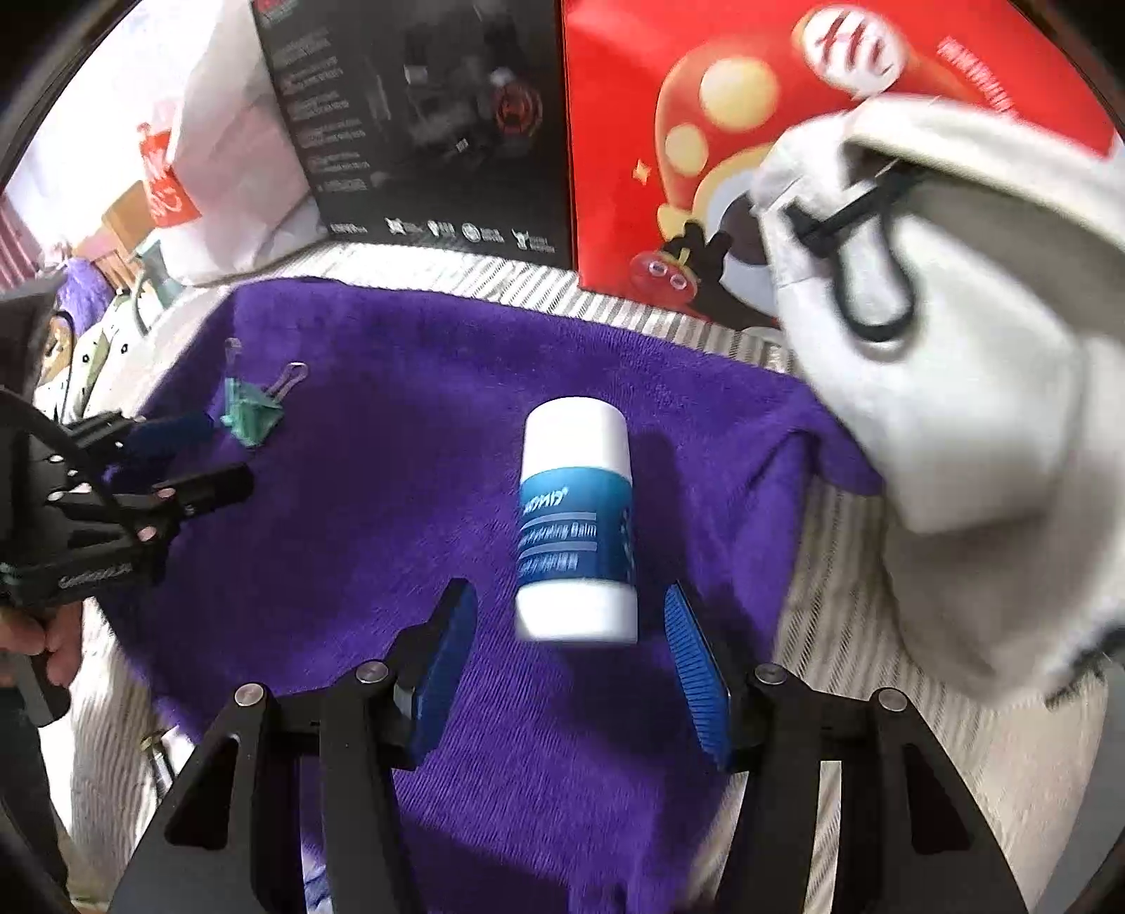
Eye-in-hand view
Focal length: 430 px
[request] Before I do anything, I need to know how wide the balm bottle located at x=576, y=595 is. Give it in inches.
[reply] Just about 1.3 inches.
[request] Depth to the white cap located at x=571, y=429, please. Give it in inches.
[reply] Looks like 5.3 inches.
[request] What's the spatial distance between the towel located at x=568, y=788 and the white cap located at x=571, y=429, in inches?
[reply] Estimated: 4.7 inches.
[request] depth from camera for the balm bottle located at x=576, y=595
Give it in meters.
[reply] Estimated at 0.111 meters.
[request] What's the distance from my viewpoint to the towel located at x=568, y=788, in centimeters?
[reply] About 11.5 centimeters from the camera.
